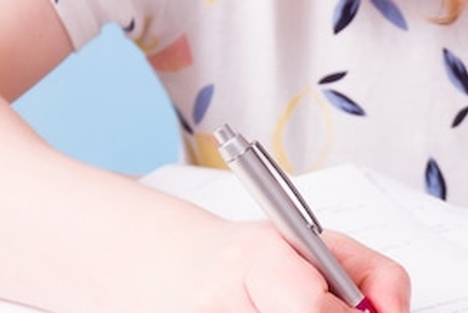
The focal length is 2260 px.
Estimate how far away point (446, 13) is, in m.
1.24
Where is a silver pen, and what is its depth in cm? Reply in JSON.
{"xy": [308, 240], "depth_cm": 82.0}
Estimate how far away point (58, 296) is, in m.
0.92
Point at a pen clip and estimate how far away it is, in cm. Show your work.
Pixel: (287, 186)
Edge pixels: (254, 142), (322, 231)
Size in pixels = √((322 - 254)² + (231 - 142)²) = 112 px
True size ≈ 4.2 cm
Depth = focal length · true size / size in pixels = 2260 · 4.2 / 112 = 84.8 cm
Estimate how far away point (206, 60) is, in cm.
126.5
